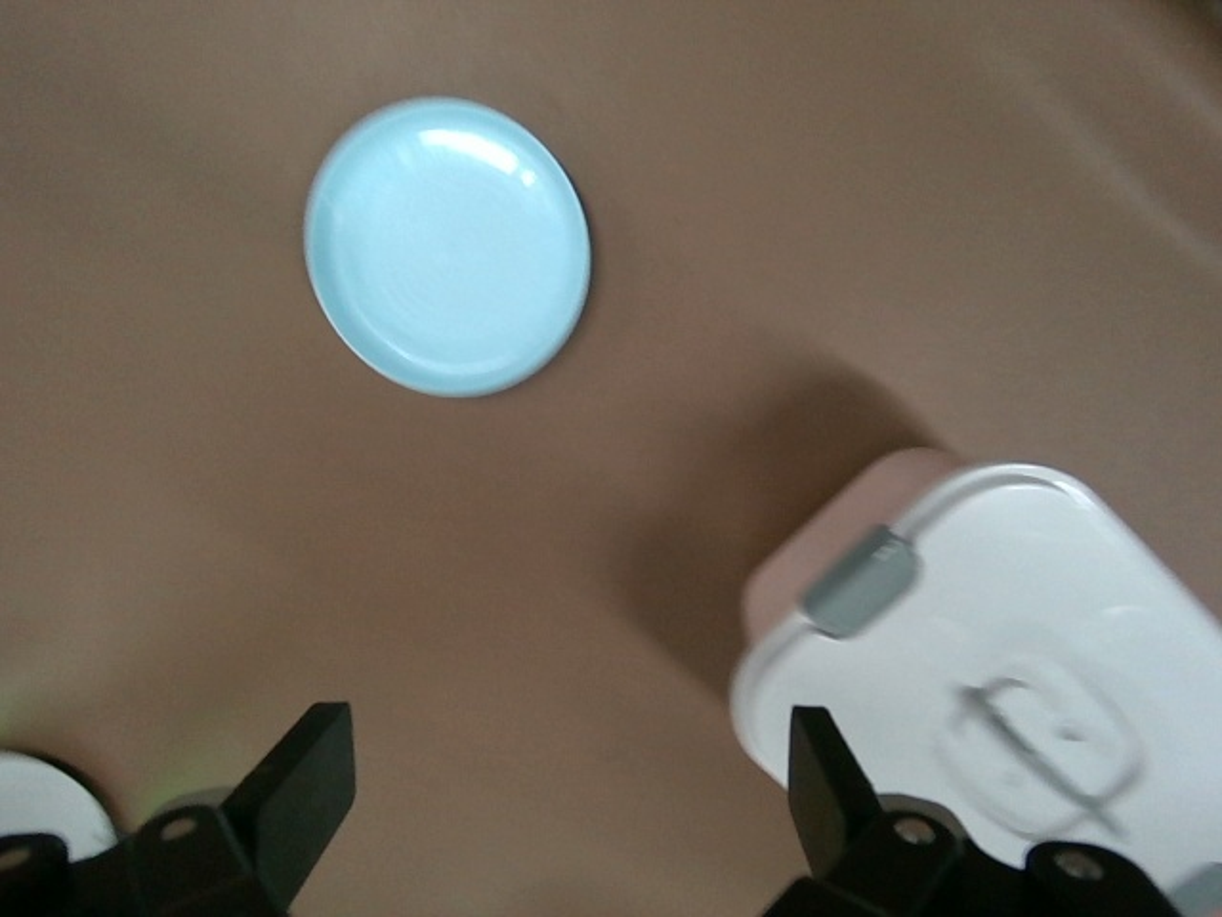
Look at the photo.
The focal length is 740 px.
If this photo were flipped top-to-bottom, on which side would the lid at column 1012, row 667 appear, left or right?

right

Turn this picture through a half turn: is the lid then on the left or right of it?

left

